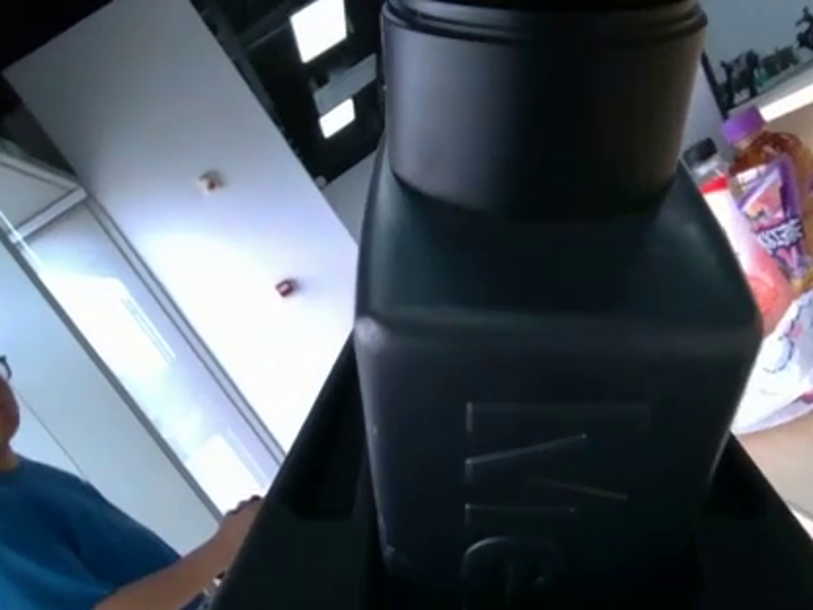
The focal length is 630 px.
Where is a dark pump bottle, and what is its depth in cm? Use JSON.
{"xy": [559, 319], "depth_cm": 5.3}
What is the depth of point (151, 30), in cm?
295.1
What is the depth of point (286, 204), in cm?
315.4
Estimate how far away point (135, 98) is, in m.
2.99
